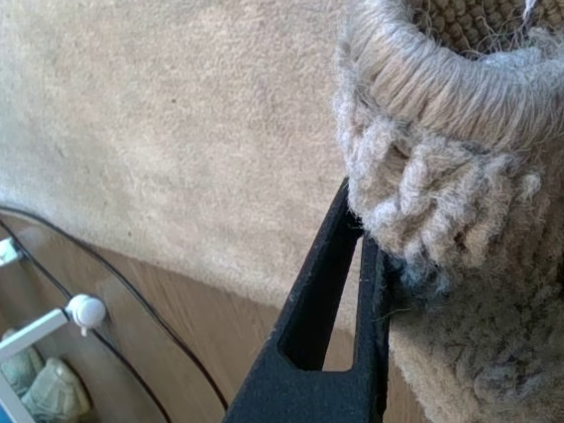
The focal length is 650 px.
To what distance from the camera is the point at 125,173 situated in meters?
0.73

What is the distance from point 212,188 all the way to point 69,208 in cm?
37.5

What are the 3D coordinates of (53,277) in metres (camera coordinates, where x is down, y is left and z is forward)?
(0.109, 0.367, 1.163)

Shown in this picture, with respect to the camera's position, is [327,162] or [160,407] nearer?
[327,162]

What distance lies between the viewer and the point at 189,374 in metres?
0.91

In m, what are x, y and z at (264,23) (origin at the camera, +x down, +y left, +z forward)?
(-0.126, 0.010, 0.439)

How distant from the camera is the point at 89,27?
2.048 feet

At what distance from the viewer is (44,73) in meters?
0.76

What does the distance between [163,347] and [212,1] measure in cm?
58.7

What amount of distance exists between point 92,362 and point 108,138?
2.134 ft

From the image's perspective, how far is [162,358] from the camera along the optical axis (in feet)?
3.16

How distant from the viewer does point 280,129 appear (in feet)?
1.59

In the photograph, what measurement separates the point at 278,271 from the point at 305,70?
0.718 ft

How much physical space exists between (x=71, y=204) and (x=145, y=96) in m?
0.34

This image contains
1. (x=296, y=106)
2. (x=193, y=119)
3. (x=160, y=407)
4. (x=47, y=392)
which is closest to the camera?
(x=296, y=106)

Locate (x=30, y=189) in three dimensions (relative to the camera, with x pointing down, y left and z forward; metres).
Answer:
(-0.032, 0.345, 0.997)

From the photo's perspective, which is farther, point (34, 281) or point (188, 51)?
point (34, 281)

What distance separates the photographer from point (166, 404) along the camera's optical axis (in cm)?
105.4

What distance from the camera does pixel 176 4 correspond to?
505 mm

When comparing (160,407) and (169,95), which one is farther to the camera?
(160,407)

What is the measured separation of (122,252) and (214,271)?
209 millimetres

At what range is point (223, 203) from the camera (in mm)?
606

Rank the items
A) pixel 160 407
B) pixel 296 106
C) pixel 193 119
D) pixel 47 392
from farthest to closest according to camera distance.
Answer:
pixel 47 392
pixel 160 407
pixel 193 119
pixel 296 106
